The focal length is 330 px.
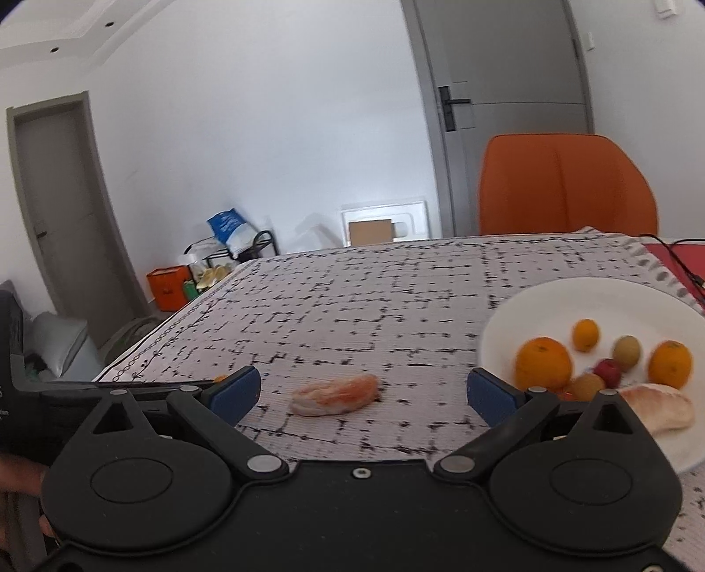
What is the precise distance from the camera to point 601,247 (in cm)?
36.3

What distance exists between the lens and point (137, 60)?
1.56 meters

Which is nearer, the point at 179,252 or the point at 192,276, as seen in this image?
the point at 192,276

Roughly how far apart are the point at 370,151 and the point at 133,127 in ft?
6.21

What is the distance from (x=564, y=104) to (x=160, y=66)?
255.2 cm

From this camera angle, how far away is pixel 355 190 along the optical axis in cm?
174.7

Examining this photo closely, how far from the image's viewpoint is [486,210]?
62.7cm

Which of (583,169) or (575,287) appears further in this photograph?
(583,169)

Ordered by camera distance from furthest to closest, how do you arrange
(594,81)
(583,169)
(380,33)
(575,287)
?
(380,33) > (594,81) > (583,169) > (575,287)

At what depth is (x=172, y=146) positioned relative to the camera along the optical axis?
6.104 ft

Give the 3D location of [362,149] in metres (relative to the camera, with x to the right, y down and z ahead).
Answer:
(0.003, -0.745, 1.631)

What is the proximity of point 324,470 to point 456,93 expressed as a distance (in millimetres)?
1709

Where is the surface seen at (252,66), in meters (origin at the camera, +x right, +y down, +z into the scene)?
(-0.641, -1.313, 1.517)

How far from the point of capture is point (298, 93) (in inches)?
61.20

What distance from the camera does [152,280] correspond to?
2.27 metres

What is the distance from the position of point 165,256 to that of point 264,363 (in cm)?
255.1

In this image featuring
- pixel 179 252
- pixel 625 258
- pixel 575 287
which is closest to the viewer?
pixel 575 287

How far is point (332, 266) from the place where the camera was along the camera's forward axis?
1.620 ft

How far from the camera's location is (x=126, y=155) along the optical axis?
1979 millimetres

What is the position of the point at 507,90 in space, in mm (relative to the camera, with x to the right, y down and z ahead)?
(713, -982, 1278)

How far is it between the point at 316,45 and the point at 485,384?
189.0cm

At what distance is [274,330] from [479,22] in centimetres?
171.4

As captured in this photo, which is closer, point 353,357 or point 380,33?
point 353,357
